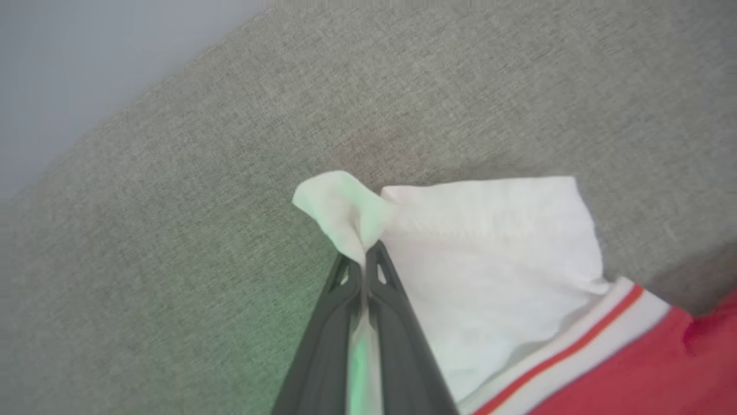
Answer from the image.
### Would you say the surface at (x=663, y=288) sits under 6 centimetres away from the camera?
no

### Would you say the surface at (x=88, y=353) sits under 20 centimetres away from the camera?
yes

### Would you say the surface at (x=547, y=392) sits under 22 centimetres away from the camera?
yes

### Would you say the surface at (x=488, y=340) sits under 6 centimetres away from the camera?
no

